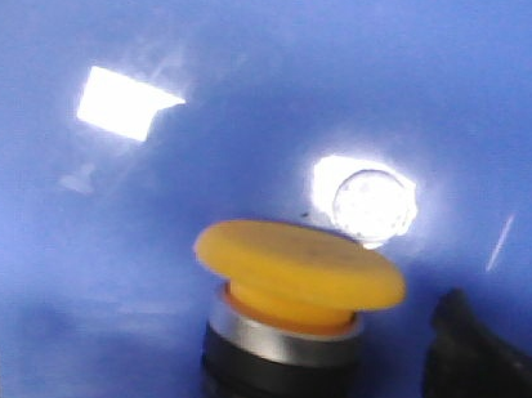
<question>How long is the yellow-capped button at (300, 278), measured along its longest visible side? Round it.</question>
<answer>4 cm</answer>
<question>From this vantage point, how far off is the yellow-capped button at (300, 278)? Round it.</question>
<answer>11 cm</answer>
